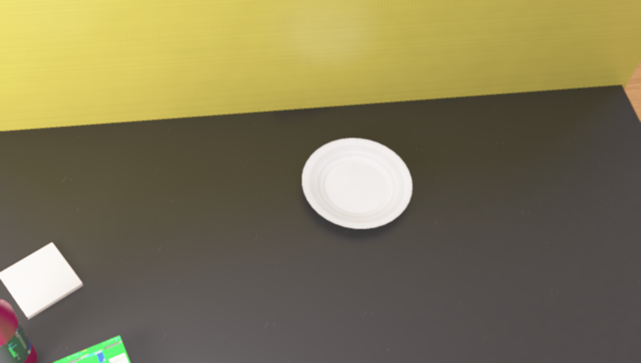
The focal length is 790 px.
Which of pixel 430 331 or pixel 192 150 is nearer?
pixel 430 331

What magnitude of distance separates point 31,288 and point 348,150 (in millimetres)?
570

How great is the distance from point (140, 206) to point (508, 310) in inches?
24.48

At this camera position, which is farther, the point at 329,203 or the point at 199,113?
the point at 199,113

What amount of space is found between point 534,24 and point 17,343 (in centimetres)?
97.5

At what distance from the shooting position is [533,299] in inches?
49.77

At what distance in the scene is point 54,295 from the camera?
120.2cm

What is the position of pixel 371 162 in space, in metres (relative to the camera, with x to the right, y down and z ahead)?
(0.090, -0.034, 1.394)

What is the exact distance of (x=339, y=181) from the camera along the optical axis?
4.490 feet

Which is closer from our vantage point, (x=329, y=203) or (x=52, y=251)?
(x=52, y=251)

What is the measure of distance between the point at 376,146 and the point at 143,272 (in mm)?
458

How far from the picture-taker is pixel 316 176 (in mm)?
1362

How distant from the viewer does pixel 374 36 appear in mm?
1341

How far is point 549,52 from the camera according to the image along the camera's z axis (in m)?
1.446

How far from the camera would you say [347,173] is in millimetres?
1379

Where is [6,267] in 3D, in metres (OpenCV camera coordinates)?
(-0.490, 0.134, 1.232)

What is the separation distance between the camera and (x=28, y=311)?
1183 mm

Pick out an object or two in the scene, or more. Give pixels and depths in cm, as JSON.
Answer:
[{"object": "plate", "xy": [357, 183], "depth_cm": 136.8}, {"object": "tile", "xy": [40, 280], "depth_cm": 121.5}]
